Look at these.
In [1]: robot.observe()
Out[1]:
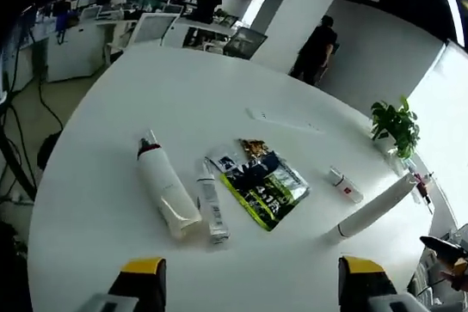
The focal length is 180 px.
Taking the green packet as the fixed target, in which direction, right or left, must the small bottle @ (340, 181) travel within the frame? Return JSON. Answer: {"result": "left"}
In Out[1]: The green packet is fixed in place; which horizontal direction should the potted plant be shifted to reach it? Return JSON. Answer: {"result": "left"}
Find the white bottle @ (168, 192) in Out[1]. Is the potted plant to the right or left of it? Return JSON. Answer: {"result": "right"}
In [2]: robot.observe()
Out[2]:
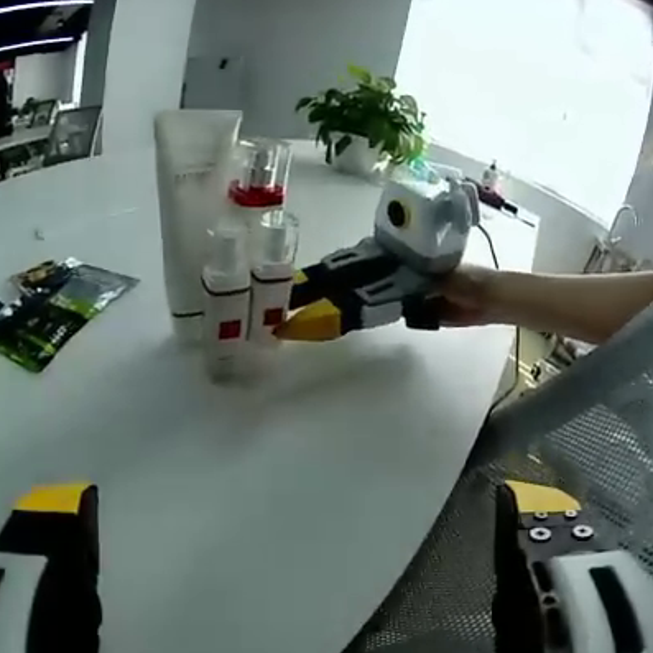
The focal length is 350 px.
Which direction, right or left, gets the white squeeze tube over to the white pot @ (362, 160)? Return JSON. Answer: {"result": "right"}
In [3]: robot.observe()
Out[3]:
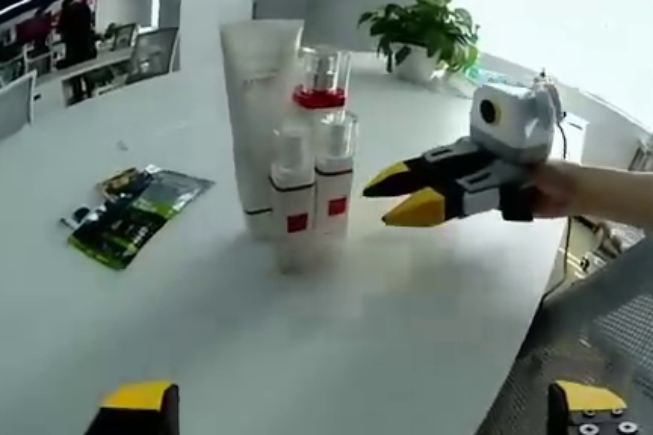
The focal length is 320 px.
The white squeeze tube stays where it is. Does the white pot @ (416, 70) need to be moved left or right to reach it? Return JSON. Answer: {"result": "left"}
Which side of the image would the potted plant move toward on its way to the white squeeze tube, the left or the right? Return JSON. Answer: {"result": "left"}
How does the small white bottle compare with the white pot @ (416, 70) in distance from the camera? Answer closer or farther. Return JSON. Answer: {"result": "closer"}
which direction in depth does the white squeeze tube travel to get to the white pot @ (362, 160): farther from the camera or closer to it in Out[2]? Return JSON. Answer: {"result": "farther"}
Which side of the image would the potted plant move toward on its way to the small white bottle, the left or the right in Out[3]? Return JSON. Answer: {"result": "left"}
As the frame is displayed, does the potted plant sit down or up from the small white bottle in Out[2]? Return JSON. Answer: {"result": "up"}
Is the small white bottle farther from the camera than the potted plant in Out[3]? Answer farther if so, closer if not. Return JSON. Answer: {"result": "closer"}
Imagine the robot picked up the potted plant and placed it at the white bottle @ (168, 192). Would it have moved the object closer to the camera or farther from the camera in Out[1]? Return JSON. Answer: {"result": "closer"}
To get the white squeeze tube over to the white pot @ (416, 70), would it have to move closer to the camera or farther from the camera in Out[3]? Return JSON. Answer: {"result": "farther"}
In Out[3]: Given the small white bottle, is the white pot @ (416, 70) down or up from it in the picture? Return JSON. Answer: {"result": "up"}
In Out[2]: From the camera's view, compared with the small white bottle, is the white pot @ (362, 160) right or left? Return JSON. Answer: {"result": "right"}
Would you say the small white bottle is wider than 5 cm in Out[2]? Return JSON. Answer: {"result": false}
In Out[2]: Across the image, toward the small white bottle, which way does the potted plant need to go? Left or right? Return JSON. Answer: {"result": "left"}
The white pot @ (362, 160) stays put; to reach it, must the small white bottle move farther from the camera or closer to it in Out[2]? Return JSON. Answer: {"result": "farther"}
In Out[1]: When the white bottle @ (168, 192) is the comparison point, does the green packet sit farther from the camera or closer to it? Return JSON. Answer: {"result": "farther"}
